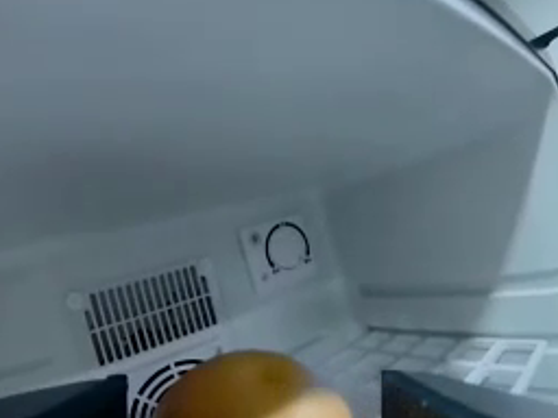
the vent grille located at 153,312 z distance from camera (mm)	218
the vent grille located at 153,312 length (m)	0.088
